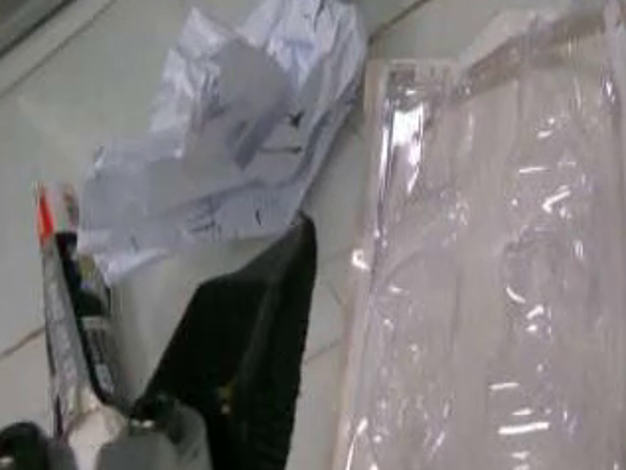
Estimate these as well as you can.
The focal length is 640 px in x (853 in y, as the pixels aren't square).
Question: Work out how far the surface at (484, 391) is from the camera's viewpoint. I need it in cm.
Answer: 17.0 cm

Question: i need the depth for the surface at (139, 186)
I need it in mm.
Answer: 258 mm

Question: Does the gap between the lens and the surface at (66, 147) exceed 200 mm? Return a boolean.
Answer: true

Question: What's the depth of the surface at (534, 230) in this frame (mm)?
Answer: 176 mm

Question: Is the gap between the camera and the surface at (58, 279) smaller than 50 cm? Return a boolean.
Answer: true

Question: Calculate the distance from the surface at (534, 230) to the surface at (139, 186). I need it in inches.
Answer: 6.0 in

